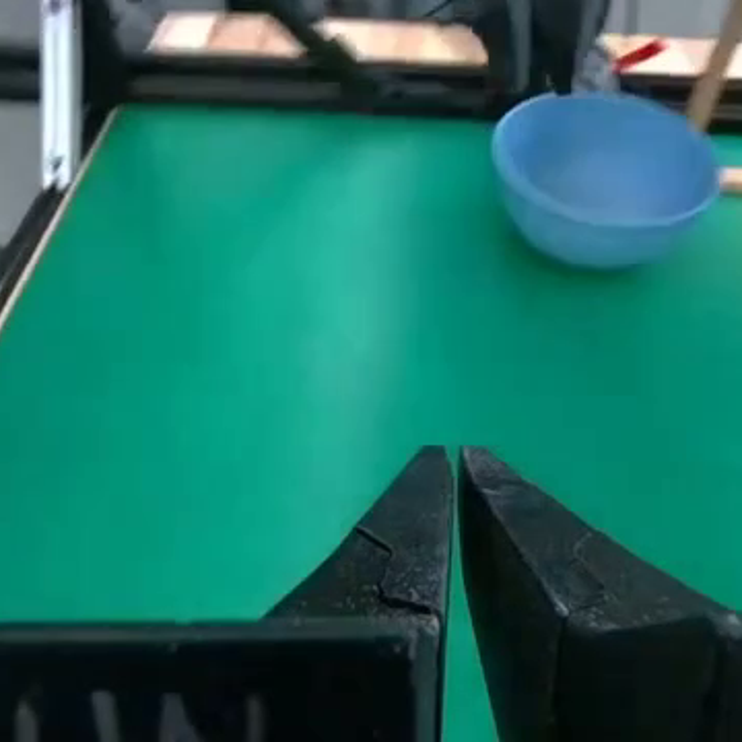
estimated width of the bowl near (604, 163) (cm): 14.4
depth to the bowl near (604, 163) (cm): 49.3
